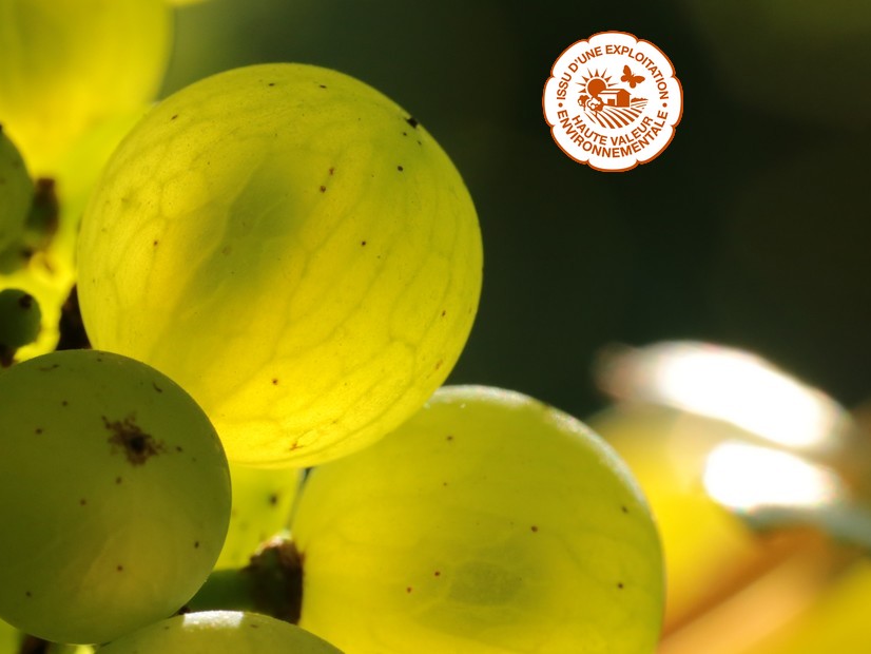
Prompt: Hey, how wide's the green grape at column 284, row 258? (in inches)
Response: 0.6 inches

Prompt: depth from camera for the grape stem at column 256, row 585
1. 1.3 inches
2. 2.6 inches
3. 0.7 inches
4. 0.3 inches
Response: 2. 2.6 inches

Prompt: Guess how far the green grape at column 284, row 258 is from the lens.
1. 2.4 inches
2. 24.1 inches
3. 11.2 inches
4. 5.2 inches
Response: 1. 2.4 inches

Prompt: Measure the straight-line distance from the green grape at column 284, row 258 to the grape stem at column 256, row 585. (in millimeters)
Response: 14 millimeters

